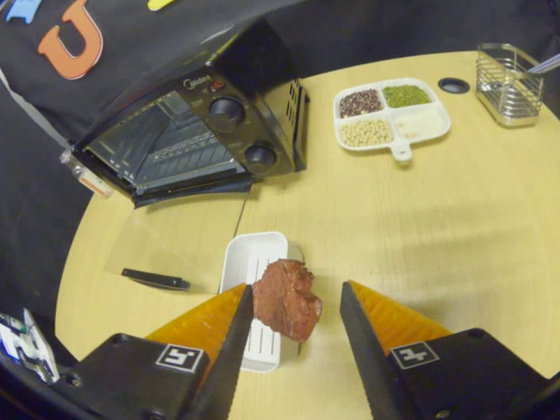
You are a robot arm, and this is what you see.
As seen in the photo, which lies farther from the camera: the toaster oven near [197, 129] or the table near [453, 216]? The toaster oven.
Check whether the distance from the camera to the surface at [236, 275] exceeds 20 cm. Yes.
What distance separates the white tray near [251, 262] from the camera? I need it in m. 0.262 m.
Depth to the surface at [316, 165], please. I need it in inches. 12.9 in.
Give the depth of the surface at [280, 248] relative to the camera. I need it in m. 0.249 m.
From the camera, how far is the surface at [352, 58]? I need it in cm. 48.8 cm.
